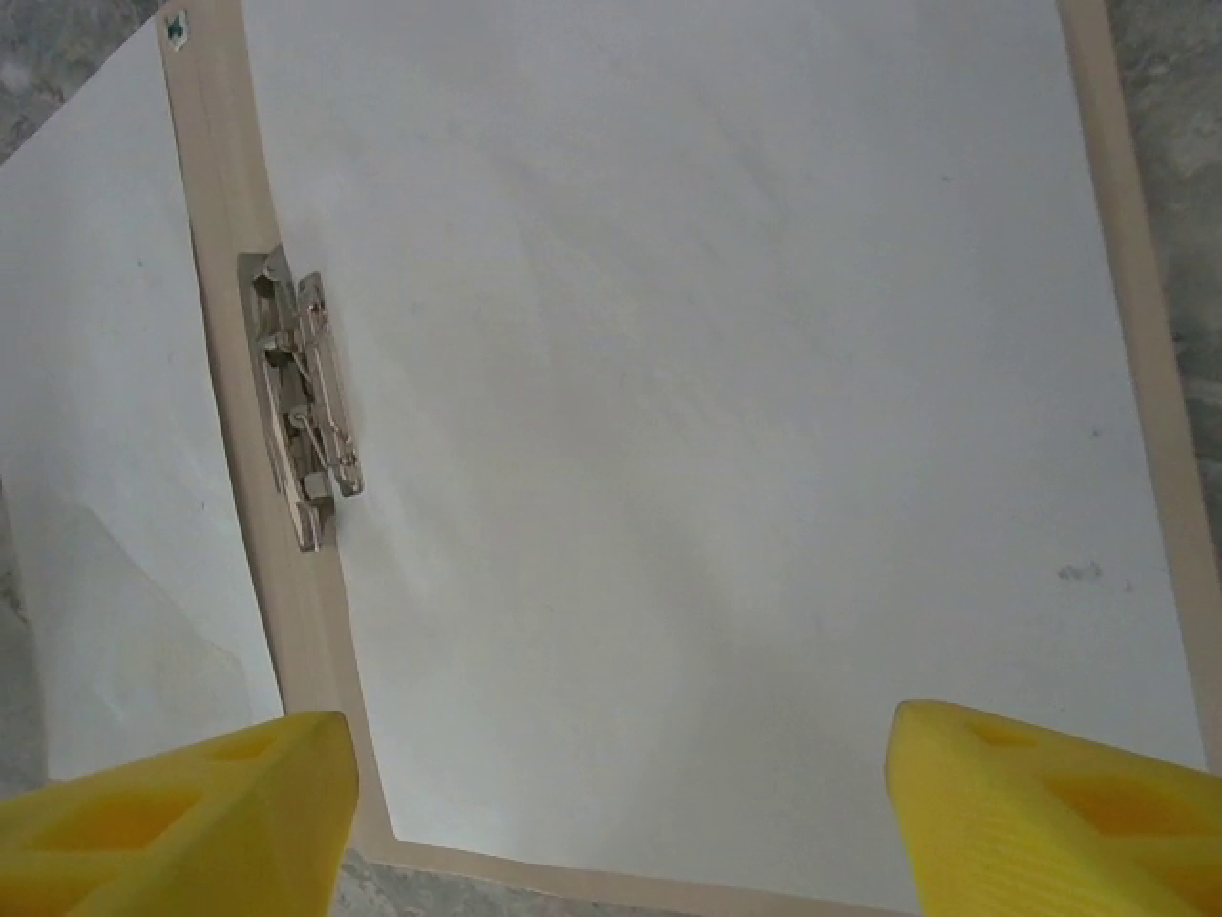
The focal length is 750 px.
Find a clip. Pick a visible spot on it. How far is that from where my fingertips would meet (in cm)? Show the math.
Where the fingertips would meet: at (622, 741), depth ~ 9.3 cm
Clip: at (306, 402), depth ~ 24.6 cm
Forward = object depth - fingertip depth = 24.6 - 9.3 = 15.3 cm
Right of the fingertips ~ -10.3 cm
Down from the fingertips ~ -5.4 cm
Distance = sqrt(forward**2 + right**2 + down**2) = sqrt(15.3**2 + (-10.3)**2 + (-5.4)**2) = 19.2 cm
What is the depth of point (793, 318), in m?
0.158
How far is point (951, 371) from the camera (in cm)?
14.2
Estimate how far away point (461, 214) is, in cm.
20.5
